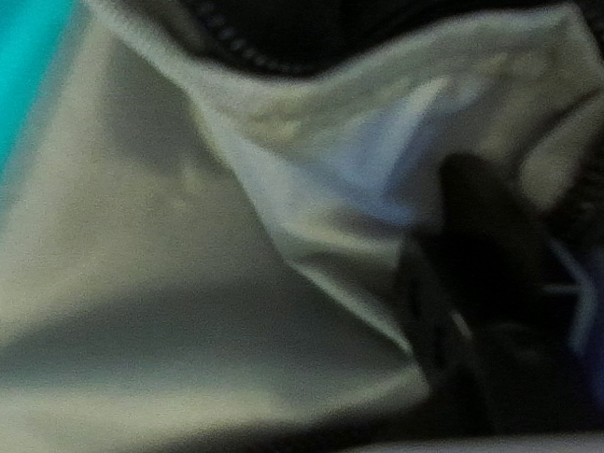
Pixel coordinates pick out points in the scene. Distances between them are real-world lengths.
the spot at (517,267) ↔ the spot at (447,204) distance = 25 mm.
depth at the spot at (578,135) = 153 mm.
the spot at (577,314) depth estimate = 126 mm.
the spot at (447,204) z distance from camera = 157 mm.
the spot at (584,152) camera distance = 153 mm.
